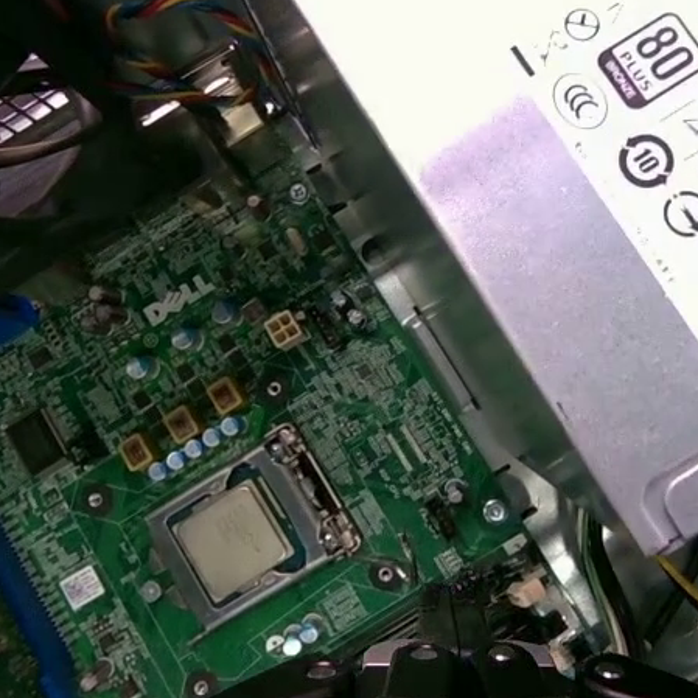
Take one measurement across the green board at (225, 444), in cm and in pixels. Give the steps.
Physical size ≈ 15.7 cm
Edges: (22, 556), (409, 345)
Size in pixels = √((409 − 22)² + (556 − 345)²) = 441 px
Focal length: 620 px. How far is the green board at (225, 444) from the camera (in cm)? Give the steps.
Depth = focal length × physical size / size in pixels = 620 × 15.7 / 441 = 22.1 cm
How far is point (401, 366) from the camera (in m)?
0.218
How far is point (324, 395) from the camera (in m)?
0.218
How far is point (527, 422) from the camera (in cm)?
10.9
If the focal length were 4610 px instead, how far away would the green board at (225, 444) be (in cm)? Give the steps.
Depth = focal length × physical size / size in pixels = 4610 × 15.7 / 441 = 164.1 cm
